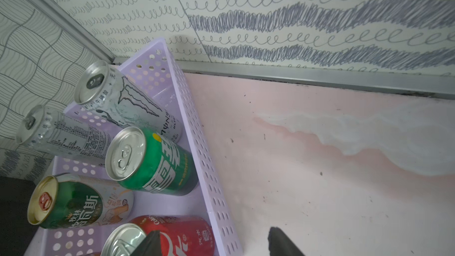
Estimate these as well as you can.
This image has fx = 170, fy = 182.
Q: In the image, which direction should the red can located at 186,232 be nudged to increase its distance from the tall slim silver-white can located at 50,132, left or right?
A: right
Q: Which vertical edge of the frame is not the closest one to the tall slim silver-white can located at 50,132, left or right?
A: right
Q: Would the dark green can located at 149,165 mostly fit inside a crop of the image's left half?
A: yes
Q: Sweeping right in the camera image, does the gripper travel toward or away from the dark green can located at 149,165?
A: away from
